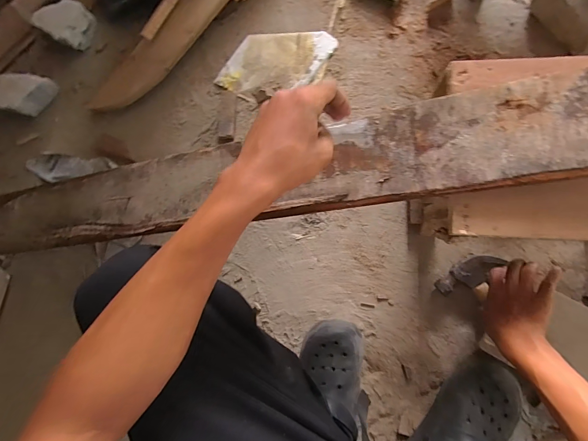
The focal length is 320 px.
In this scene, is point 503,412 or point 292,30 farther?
point 292,30

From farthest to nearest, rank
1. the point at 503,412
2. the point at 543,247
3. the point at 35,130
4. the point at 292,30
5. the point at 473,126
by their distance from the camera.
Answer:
the point at 35,130, the point at 292,30, the point at 543,247, the point at 503,412, the point at 473,126

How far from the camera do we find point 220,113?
0.70 meters

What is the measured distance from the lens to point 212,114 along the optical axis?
0.70 meters

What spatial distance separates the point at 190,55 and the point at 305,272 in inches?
21.01

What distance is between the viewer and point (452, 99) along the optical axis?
38.2cm

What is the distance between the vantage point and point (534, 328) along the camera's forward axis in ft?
1.38

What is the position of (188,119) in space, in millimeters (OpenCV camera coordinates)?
(-230, -220, 702)

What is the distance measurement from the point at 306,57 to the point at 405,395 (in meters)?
0.70

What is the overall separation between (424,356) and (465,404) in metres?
0.10

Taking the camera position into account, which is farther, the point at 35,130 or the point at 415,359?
the point at 35,130

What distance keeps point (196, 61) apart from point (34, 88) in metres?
0.37

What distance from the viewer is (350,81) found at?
65.4 centimetres

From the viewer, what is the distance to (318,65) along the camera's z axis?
0.66 metres

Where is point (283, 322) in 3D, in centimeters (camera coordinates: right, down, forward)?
(-1.9, 20.5, 64.1)

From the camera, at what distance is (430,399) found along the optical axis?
1.938 ft

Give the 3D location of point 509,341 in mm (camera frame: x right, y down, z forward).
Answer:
(293, 164, 422)

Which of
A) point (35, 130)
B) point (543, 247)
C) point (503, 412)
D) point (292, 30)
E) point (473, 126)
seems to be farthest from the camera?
point (35, 130)

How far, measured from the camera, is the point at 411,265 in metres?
0.60

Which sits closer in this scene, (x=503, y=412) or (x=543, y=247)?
(x=503, y=412)

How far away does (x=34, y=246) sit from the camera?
59.2cm

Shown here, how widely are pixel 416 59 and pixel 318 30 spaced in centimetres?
21.2

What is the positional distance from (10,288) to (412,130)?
905 mm
